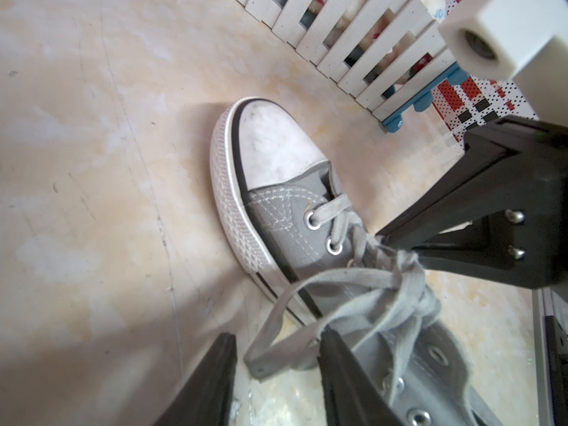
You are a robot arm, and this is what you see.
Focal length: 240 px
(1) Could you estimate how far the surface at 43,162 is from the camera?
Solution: 98 mm
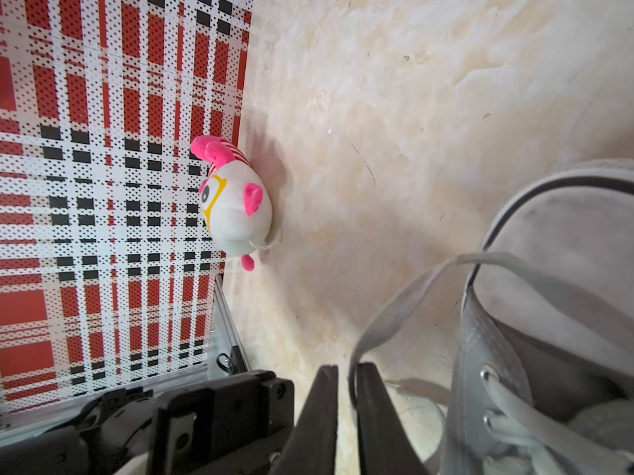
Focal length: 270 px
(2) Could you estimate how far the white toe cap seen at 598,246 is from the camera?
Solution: 71 mm
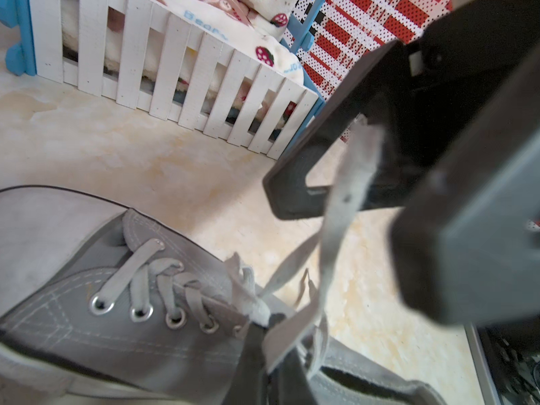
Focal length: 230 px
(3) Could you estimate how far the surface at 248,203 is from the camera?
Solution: 250 mm
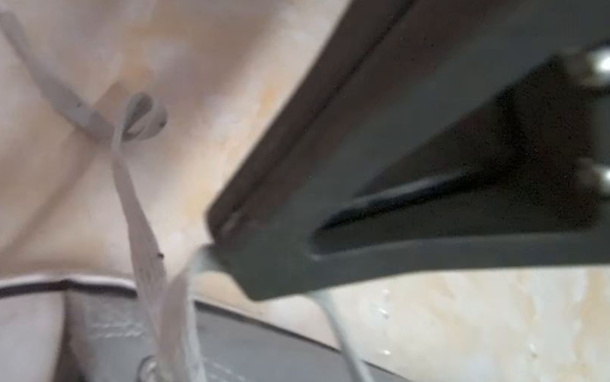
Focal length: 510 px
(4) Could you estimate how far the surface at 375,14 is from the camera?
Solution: 89 mm
